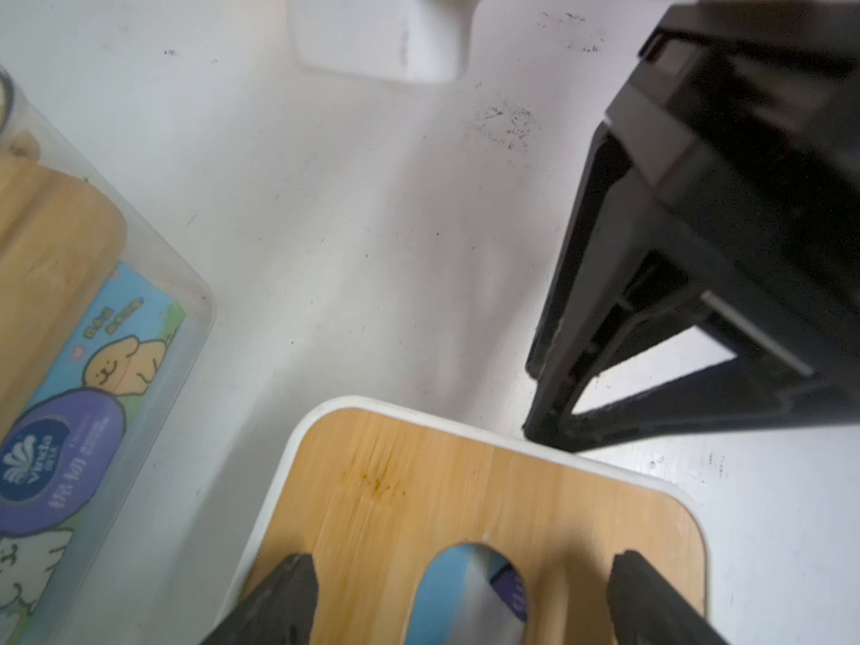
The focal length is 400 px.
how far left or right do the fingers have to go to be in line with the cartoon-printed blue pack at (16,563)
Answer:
left by 15.5 centimeters
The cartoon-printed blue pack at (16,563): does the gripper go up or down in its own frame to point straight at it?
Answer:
down
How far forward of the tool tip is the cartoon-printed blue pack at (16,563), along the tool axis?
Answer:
2.8 centimeters
